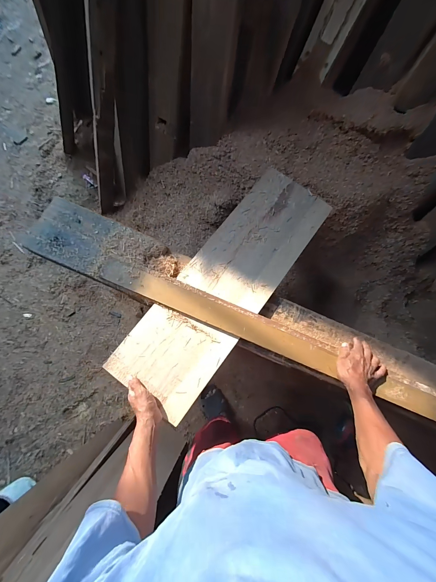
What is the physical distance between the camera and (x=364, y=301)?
1106 millimetres

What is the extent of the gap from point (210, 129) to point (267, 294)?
2.094ft

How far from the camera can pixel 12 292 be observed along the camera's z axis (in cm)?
142.9

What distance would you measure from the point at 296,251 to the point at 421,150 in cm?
55.2

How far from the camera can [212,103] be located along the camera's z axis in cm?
82.4

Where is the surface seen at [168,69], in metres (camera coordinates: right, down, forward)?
(-0.162, -0.714, 0.817)

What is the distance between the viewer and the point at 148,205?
1.205 meters

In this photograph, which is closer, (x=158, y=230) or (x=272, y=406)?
(x=158, y=230)

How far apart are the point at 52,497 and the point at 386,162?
1.663 meters

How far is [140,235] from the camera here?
0.738 meters

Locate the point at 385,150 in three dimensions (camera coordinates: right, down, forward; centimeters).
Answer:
(56.1, -46.6, 84.3)

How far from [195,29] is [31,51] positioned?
1.974 m

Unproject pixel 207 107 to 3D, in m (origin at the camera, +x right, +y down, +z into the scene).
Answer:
(-0.037, -0.614, 0.846)

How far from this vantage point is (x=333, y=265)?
104.7 cm

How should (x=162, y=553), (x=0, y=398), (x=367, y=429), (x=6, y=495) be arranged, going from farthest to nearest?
(x=0, y=398) > (x=6, y=495) > (x=367, y=429) > (x=162, y=553)

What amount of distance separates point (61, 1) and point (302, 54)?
1.025 meters

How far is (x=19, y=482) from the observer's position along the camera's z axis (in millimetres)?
1125

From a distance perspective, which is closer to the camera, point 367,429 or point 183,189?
point 367,429

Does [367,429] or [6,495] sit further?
[6,495]

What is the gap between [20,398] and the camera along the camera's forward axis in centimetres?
127.0

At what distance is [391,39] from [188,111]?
60.9 centimetres

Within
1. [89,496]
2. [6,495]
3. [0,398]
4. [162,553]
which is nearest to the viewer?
[162,553]

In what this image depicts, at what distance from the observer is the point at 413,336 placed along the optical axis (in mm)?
1219
